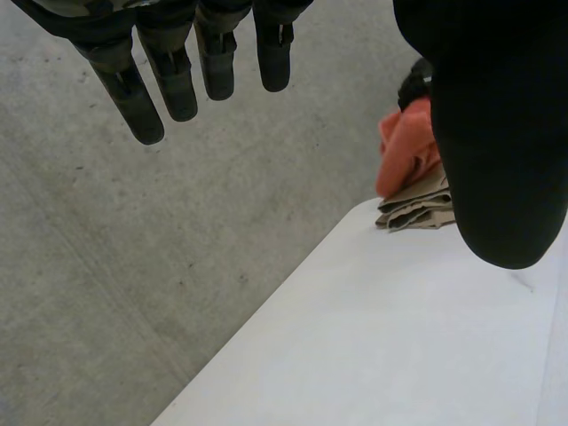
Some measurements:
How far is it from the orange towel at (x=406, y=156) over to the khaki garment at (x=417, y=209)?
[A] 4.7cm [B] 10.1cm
B
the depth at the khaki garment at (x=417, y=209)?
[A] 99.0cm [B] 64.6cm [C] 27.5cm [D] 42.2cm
B
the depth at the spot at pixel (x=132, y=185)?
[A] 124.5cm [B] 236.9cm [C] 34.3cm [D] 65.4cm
D
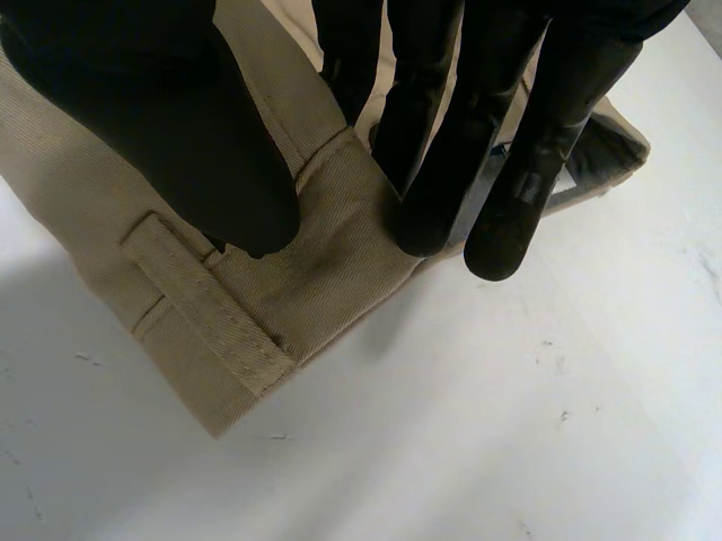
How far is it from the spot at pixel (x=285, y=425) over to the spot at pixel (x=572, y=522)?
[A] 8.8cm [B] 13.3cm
B
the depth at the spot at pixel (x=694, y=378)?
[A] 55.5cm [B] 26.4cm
B
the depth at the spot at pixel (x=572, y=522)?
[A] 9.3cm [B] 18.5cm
B
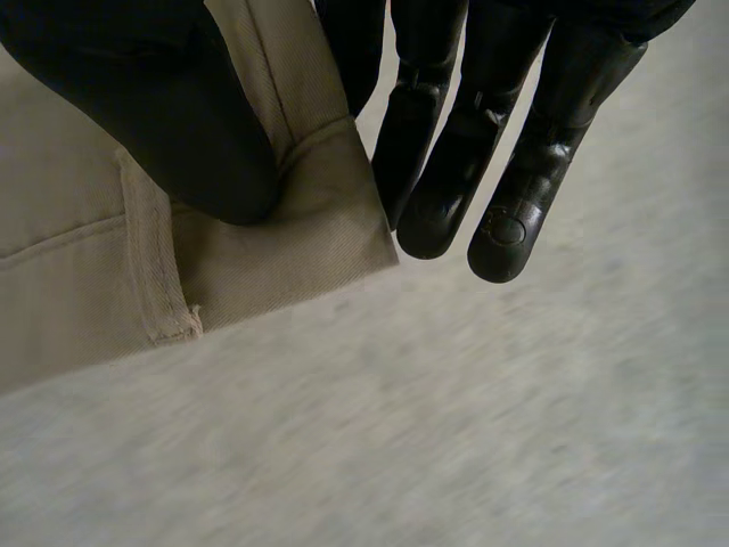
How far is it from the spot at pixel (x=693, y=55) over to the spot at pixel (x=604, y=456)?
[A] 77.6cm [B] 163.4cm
A
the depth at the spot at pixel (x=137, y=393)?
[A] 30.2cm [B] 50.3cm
B
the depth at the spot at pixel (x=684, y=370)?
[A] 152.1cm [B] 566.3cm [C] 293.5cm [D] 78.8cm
D
